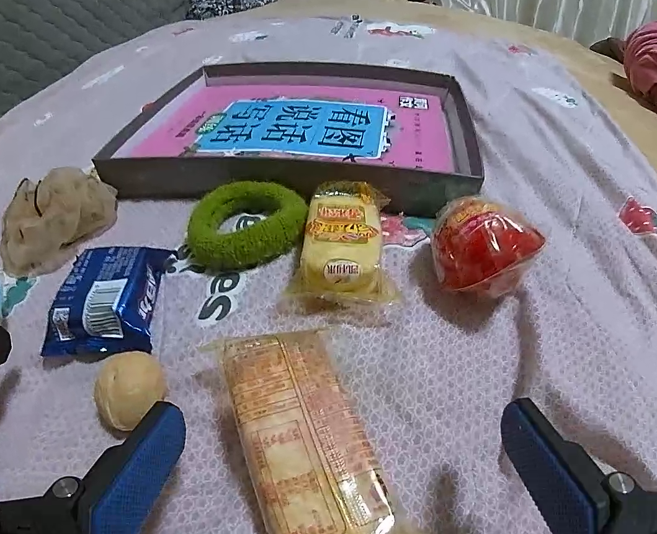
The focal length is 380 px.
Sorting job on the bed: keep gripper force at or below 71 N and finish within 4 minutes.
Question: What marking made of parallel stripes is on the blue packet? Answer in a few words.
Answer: a black-and-white barcode

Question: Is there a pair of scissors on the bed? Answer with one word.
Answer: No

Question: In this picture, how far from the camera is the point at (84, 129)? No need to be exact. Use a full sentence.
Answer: The camera sees the point at (84, 129) at a depth of 36 cm.

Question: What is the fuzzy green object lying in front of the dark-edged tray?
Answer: It is a fuzzy green ring.

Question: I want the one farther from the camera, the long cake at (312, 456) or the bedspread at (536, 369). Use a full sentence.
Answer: Out of the long cake at (312, 456) and the bedspread at (536, 369), the one further from the camera is the bedspread.

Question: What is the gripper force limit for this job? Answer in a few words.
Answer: 71 N

